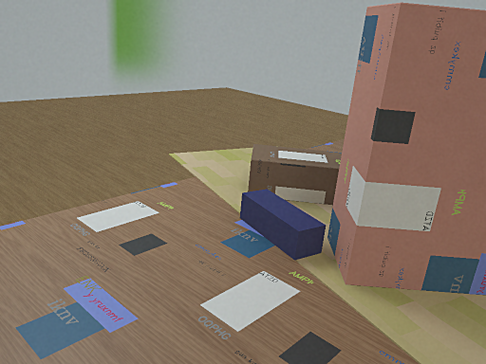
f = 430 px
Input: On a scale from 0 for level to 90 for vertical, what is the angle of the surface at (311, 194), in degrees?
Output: 90
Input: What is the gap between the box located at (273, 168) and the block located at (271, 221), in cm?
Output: 5.0
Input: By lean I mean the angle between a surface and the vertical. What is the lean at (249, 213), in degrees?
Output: 0
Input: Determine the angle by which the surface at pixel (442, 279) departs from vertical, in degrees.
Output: 0
